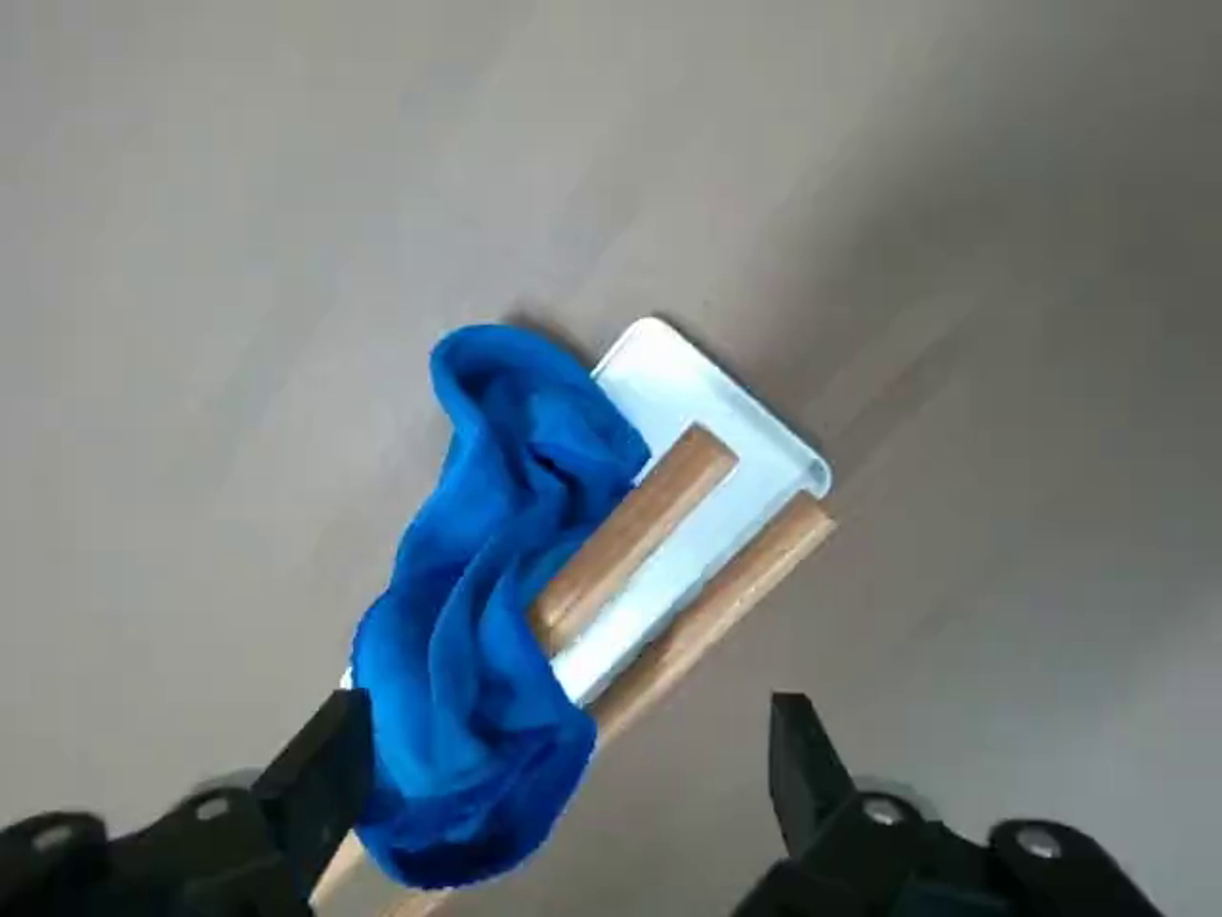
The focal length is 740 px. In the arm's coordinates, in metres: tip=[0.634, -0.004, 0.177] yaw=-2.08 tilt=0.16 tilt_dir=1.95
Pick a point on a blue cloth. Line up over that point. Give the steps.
Blue cloth: at (478, 612)
Where the gripper would land: (604, 611)
Offset right in the picture ≈ -0.038 m
Offset up in the picture ≈ -0.006 m
Picture right, in the arm's axes = (cos(yaw), sin(yaw)) = (cos(-2.08), sin(-2.08)) = (-0.487, -0.873)
Picture up, in the arm's axes = (-sin(yaw), cos(yaw)) = (0.873, -0.487)
Move = offset right × picture right + offset up × picture up = -0.038 × (-0.487, -0.873) + (-0.006) × (0.873, -0.487) = (0.013, 0.036) m
New position = tip + move = (0.634, -0.004) + (0.013, 0.036) = (0.647, 0.032) m
Length of the move = √(0.013² + 0.036²) = 0.038 m
Already lined up (within 0.02 m)? 0.038 ≥ 0.02, so no
